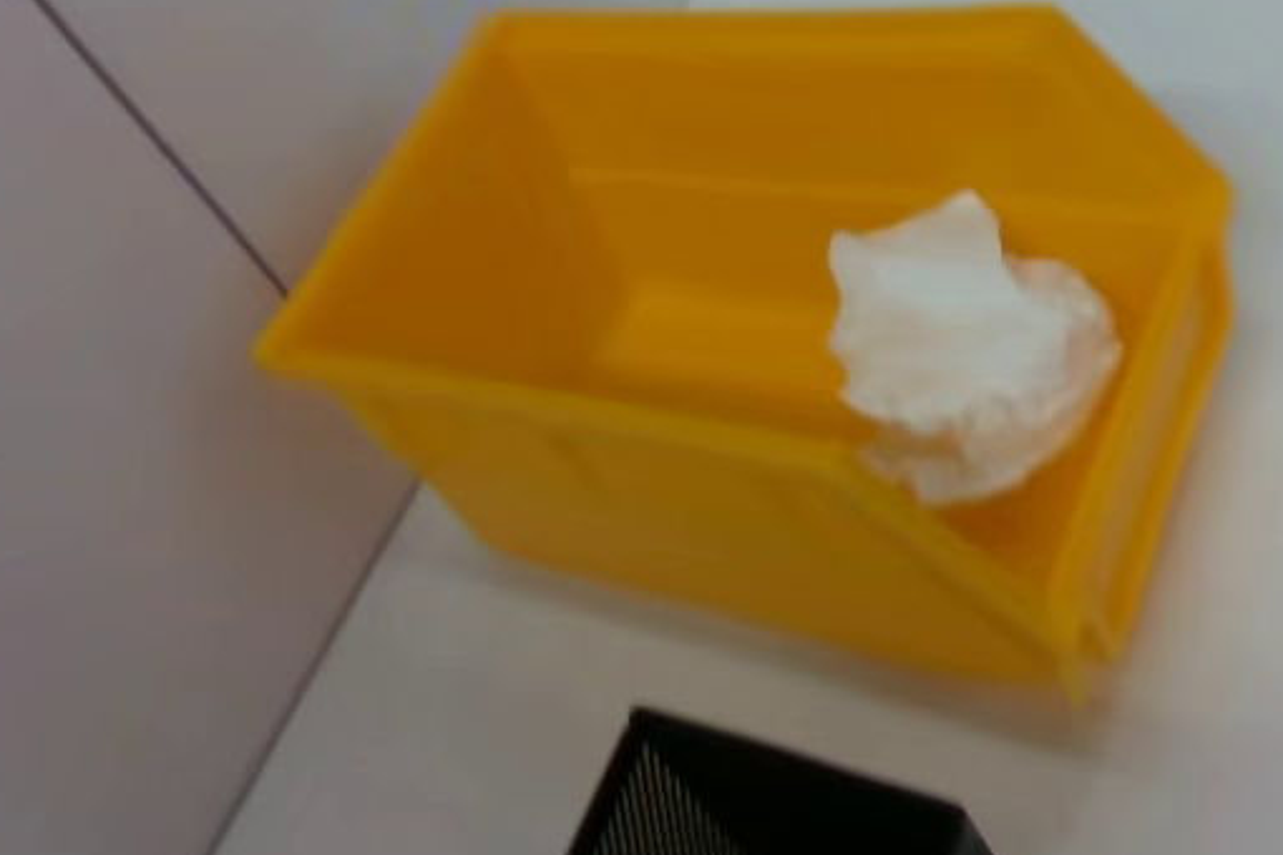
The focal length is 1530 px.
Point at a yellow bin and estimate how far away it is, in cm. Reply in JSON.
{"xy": [574, 303], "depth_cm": 51.7}
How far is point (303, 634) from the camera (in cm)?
49.6
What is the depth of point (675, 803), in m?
0.323
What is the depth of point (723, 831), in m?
0.338
